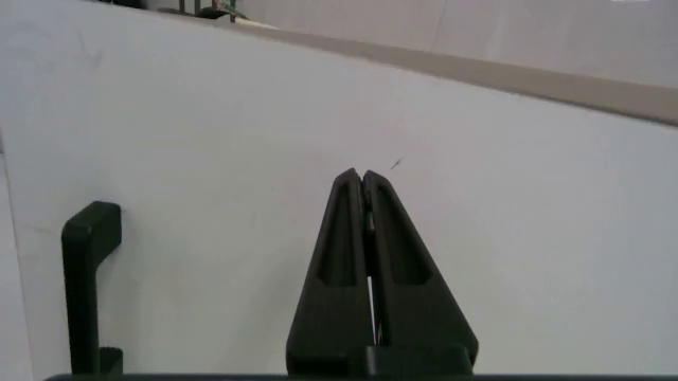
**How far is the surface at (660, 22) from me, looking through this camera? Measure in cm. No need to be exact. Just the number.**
64

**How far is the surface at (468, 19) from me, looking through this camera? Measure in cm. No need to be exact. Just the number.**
88

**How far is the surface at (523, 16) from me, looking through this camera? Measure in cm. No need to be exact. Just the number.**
80

